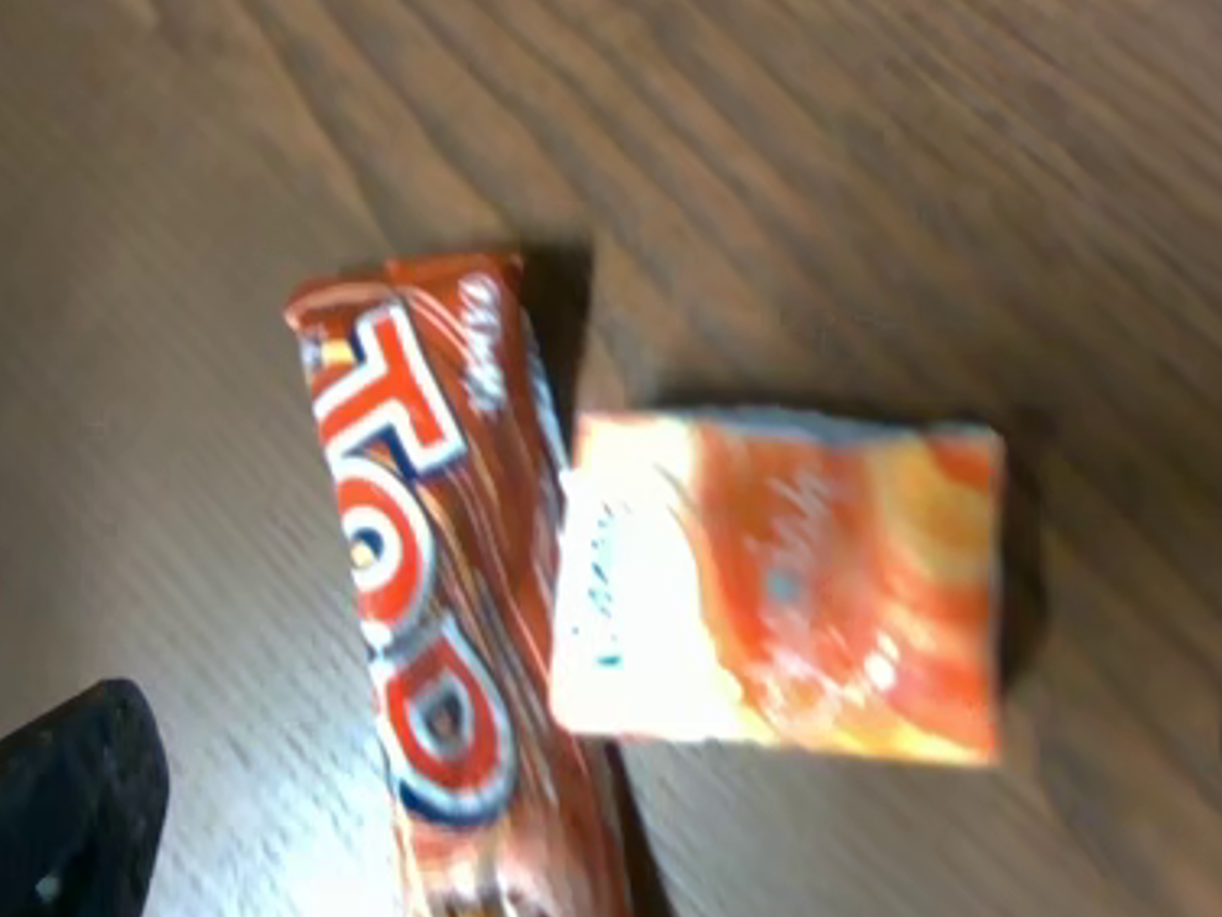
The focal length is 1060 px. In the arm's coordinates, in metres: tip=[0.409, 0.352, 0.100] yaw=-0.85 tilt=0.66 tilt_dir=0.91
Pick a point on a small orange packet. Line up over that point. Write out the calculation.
Small orange packet: at (771, 583)
Spot straight below the gripper: (732, 690)
Error right in the picture ≈ 0.007 m
Error up in the picture ≈ 0.017 m
Picture right, in the arm's axes = (cos(yaw), sin(yaw)) = (cos(-0.85), sin(-0.85)) = (0.660, -0.751)
Picture up, in the arm's axes = (-sin(yaw), cos(yaw)) = (0.751, 0.660)
Move = error right × picture right + error up × picture up = 0.007 × (0.660, -0.751) + 0.017 × (0.751, 0.660) = (0.017, 0.006) m
Target = tip + move = (0.409, 0.352) + (0.017, 0.006) = (0.426, 0.358) m
Length of the move = √(0.017² + 0.006²) = 0.018 m
Lined up to begin with (within 0.02 m)? 0.018 < 0.02, so yes
